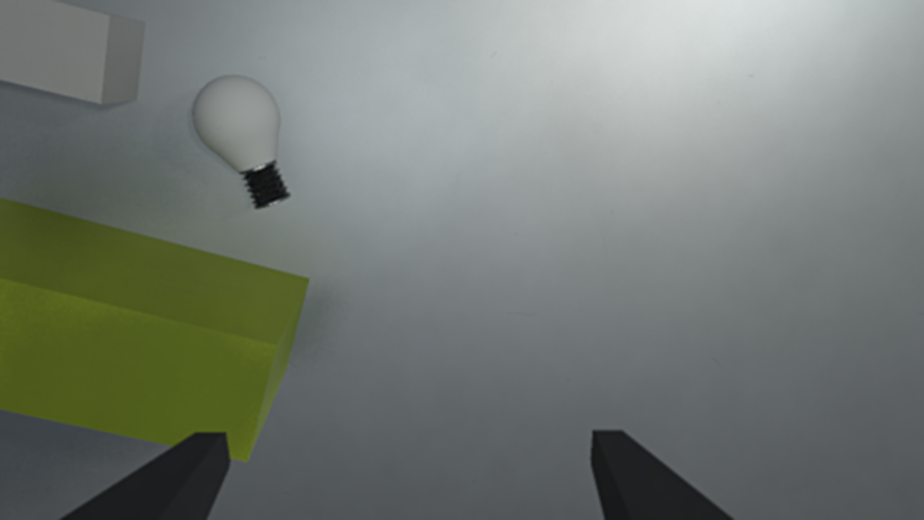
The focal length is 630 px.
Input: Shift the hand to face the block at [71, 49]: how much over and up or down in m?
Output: Centering the claw on the block at [71, 49] means moving it 0.135 meters to the left and 0.067 meters up.
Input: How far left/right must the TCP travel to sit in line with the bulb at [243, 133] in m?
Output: The lateral move that lines the hand up with the bulb at [243, 133] is 0.076 meters to the left.
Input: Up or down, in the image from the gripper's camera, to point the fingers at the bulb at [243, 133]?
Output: Judging by the wrist camera, the tool tip reaches alignment with the bulb at [243, 133] by moving up.
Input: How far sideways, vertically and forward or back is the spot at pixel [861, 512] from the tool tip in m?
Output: Relative to the gripper's fingertips, the spot at pixel [861, 512] is positioned 0.242 meters to the right, 0.189 meters down and 0.192 meters forward.
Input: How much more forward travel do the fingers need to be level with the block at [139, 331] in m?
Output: Moving straight along its axis, the tool tip reaches the level of the block at [139, 331] after 0.099 meters.
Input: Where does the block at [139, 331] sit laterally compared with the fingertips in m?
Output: With respect to the gripper tips, the lateral displacement of the block at [139, 331] is 0.103 meters to the left.
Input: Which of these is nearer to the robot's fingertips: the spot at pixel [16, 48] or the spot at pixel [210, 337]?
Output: Measured against the spot at pixel [16, 48] and the spot at pixel [210, 337], the gripper tips sit closer to the spot at pixel [210, 337].
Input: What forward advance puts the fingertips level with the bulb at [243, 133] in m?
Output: The approach-axis offset between the TCP and the bulb at [243, 133] is 0.150 meters.
